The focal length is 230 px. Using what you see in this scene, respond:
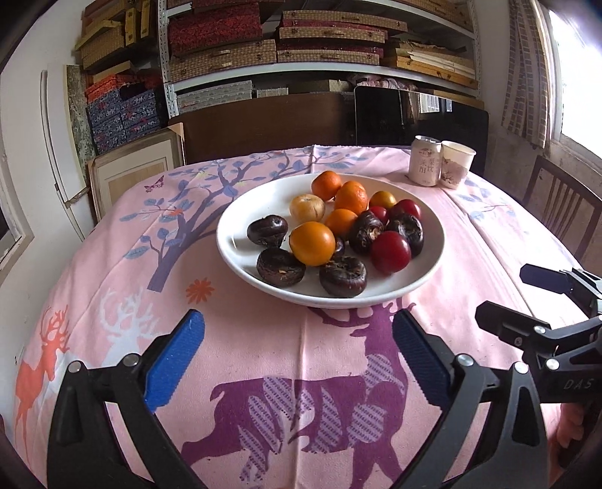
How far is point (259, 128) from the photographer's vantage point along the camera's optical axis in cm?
101.6

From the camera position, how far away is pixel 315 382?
0.477 ft

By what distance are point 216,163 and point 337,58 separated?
35.15 inches

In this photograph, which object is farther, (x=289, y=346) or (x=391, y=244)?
(x=391, y=244)

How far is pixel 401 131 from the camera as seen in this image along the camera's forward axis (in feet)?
3.306

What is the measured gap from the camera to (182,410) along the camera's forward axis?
124 mm

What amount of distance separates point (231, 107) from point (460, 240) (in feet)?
3.644

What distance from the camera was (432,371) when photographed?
0.067m

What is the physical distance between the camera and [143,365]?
0.061m

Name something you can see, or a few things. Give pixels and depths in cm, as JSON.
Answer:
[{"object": "white plate", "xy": [263, 195], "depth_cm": 31.9}, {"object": "orange round fruit", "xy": [312, 243], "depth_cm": 18.5}]

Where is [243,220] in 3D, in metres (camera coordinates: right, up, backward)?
(-0.068, 0.033, -0.282)

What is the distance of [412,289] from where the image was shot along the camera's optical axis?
15.8 centimetres

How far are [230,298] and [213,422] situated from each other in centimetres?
11.7

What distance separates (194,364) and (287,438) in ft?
0.304

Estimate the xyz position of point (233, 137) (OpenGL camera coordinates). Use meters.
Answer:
(-0.316, 0.544, -1.021)

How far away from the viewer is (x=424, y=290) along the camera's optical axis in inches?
7.95

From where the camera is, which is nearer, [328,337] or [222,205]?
[328,337]
